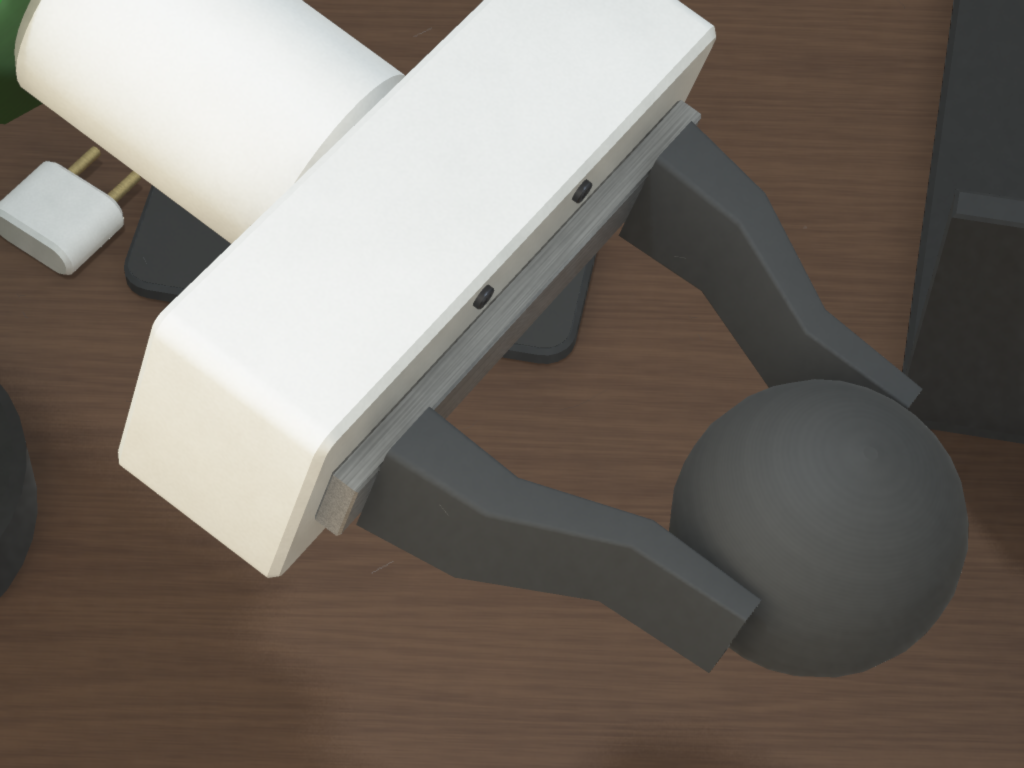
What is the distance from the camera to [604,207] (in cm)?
56.0

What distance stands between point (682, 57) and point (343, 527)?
0.12 m

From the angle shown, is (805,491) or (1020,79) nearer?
(805,491)

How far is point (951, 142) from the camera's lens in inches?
40.08

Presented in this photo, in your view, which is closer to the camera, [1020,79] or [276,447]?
[276,447]

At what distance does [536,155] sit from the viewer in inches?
21.24

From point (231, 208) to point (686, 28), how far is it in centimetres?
9.9

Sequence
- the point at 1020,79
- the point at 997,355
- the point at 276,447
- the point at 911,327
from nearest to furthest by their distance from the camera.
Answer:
the point at 276,447 < the point at 997,355 < the point at 911,327 < the point at 1020,79

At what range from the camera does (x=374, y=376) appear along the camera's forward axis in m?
0.50

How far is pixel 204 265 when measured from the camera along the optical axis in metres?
0.99

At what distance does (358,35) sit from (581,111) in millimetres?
525

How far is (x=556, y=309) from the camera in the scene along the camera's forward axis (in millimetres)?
979

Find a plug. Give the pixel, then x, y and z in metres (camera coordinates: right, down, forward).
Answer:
(62, 214), at (-0.157, -0.059, 0.991)

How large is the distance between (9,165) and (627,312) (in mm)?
231

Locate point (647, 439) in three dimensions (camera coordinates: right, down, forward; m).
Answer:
(0.046, 0.019, 0.958)

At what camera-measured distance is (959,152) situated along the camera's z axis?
101.5 cm

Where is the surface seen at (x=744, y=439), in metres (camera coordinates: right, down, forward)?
(0.043, 0.010, 0.526)

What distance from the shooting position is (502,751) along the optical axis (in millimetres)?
890
